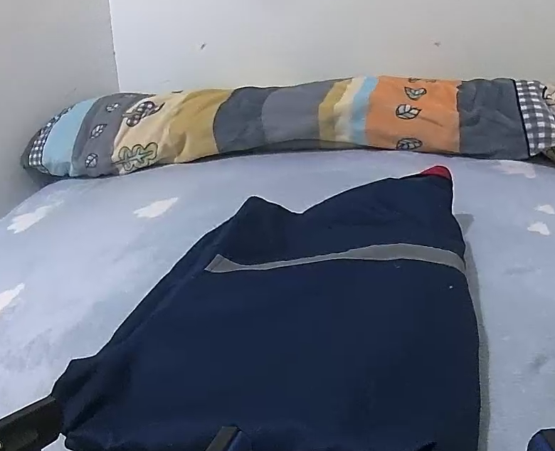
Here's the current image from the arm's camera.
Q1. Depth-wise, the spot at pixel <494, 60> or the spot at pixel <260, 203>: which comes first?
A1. the spot at pixel <260, 203>

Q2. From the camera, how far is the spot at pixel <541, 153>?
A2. 703 mm

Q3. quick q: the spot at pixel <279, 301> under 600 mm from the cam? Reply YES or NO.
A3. YES

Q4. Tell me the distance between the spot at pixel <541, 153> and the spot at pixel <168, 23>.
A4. 1200 mm

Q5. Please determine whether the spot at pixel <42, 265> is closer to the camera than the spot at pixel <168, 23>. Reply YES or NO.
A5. YES

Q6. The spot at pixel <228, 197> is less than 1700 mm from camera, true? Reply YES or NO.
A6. YES

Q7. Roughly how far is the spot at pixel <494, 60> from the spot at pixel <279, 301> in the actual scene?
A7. 1148 mm

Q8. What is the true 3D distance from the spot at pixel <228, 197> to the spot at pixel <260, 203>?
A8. 231 mm

